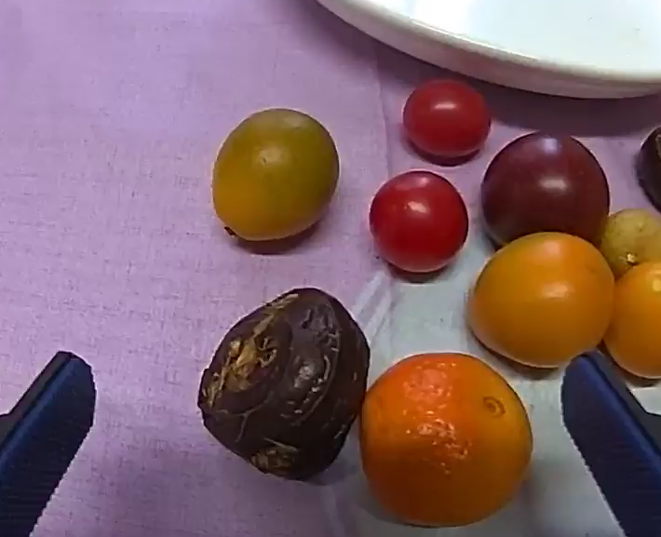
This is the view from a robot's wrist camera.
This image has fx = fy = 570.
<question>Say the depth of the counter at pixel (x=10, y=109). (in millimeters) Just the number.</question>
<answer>206</answer>
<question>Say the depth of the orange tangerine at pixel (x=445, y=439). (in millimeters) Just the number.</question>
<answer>118</answer>
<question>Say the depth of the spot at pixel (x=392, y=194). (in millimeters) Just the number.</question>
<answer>162</answer>
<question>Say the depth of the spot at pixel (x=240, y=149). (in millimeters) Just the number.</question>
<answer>160</answer>
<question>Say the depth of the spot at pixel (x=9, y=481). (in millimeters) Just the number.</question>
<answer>76</answer>
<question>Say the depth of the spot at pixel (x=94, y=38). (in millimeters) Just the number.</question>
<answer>232</answer>
